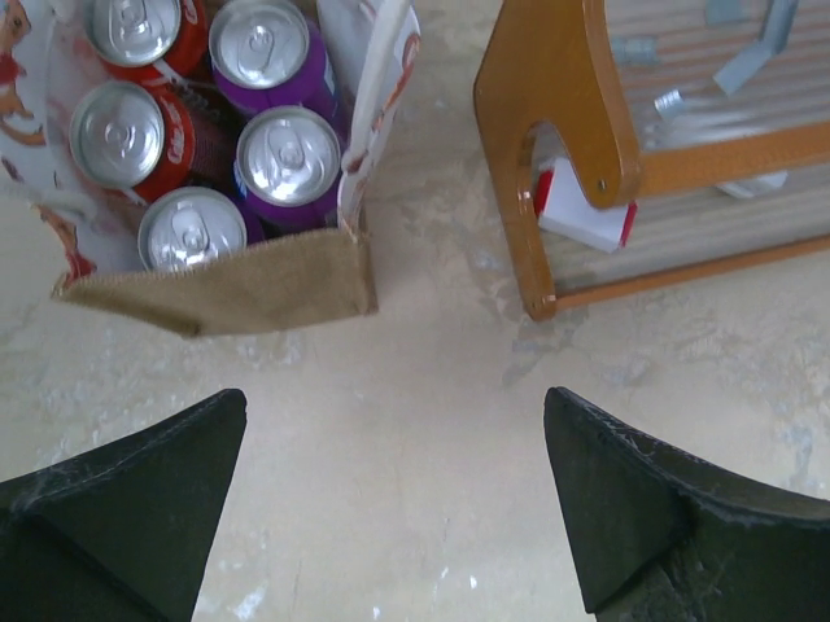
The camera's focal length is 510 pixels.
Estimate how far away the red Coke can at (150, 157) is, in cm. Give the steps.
Real size ≈ 5.8 cm
Endpoints: (148, 203), (155, 90)
Apparent size = √((155 − 148)² + (203 − 90)²) = 113 px
Distance = focal length × real size ÷ apparent size = 510 × 5.8 ÷ 113 = 26.2 cm
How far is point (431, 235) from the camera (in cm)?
38.5
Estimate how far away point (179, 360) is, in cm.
35.6
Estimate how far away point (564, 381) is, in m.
0.382
